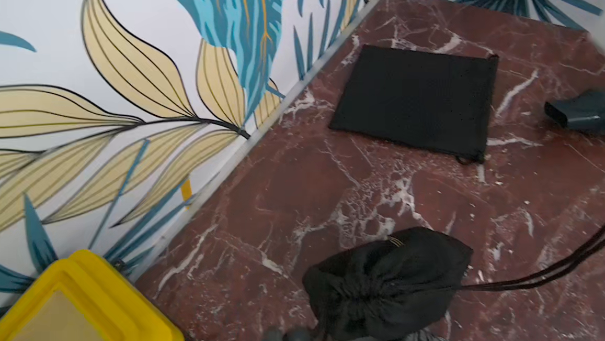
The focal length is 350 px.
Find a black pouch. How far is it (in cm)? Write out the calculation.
Location: (415, 99)
Edges: (344, 89), (489, 109)
Size in the image = sqrt((489 - 344)^2 + (109 - 89)^2) = 146 px
True size ≈ 24.3 cm
Depth = focal length * true size / size in the image = 350 * 24.3 / 146 = 58.3 cm
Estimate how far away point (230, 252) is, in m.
0.53
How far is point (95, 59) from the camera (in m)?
0.41
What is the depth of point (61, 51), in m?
0.38
